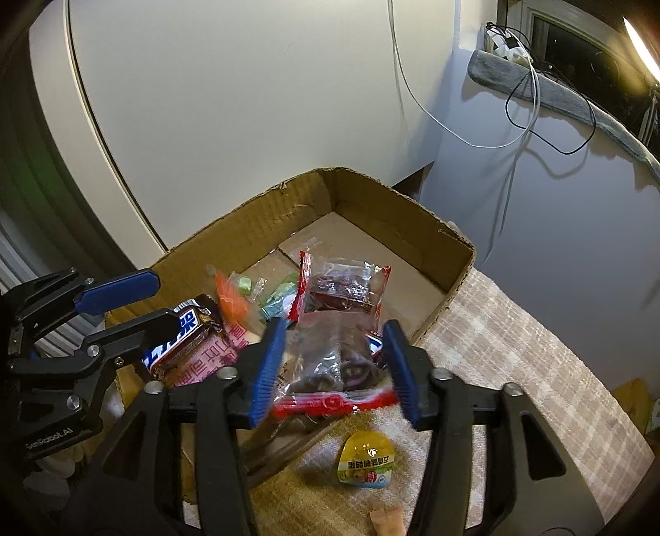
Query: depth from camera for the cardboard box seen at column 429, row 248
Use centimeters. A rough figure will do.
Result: Approximately 21cm.
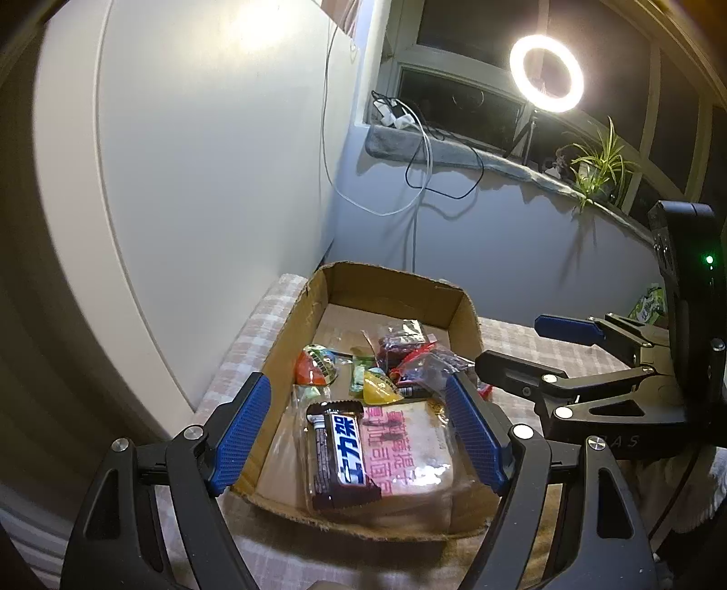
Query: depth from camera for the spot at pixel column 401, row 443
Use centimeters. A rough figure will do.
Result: Approximately 18cm.
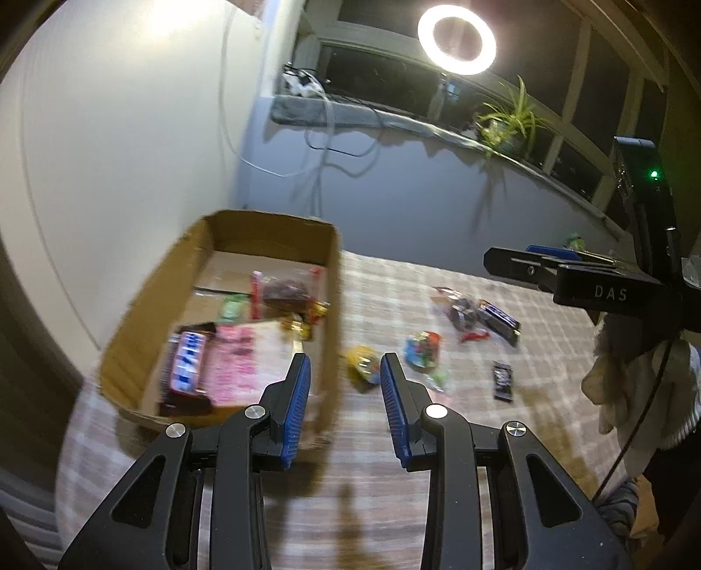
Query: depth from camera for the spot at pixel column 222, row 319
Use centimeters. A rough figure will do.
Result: Approximately 25cm.
